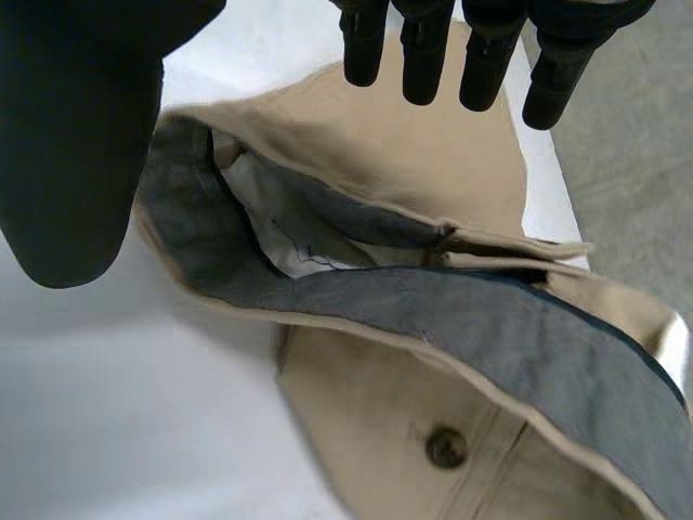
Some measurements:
(1) Pixel <633, 59> is how far from pixel <100, 290>? (Unit: m) Tell me briefly.
Solution: It comes to 0.735 meters.
(2) Please tell me the depth of pixel <171, 402> as seen from the camera. (Unit: m) Tell me briefly.
Solution: Estimated at 0.163 meters.
(3) I want the one farther from the camera, pixel <100, 290> or pixel <615, 72>. Tell me briefly.
Solution: It's pixel <615, 72>.
(4) What distance is there between pixel <615, 72> and pixel <624, 106>? (Unit: m) Tell me briefly.
Solution: The distance is about 0.056 meters.
